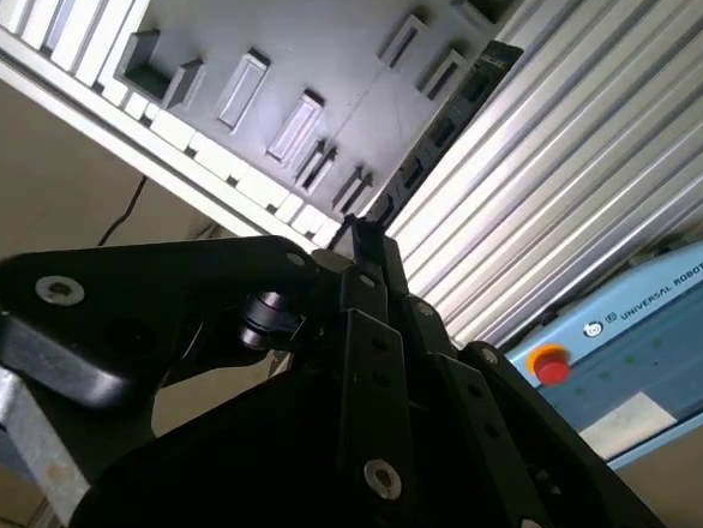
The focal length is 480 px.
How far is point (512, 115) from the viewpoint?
0.366m

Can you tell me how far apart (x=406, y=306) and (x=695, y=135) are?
0.373m

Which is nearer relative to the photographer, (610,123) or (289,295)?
(289,295)

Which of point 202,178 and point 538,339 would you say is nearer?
point 202,178

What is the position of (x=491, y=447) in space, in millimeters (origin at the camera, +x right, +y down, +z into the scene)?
(23, 30, 76)

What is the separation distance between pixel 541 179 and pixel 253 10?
256 millimetres

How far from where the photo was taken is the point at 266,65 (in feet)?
1.108

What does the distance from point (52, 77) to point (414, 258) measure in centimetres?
32.2

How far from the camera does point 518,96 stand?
0.359 metres

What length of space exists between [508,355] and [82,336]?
0.418 m

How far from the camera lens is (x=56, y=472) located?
6.3 centimetres

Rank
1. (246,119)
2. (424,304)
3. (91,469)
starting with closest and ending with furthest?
1. (91,469)
2. (424,304)
3. (246,119)

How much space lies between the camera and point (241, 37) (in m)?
0.334

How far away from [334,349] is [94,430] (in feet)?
0.140

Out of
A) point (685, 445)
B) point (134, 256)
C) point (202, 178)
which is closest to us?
point (134, 256)

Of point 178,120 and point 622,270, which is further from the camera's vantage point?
point 622,270

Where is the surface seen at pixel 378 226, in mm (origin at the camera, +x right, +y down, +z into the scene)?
(9, -13, 162)

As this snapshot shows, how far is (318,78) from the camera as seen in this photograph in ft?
1.139

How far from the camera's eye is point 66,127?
114.5 cm

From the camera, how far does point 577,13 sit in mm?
332

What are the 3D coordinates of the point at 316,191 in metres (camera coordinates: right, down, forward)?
(-0.029, -0.059, 0.388)

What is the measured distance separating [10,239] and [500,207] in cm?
140.0

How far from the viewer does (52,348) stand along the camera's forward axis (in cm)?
6.4
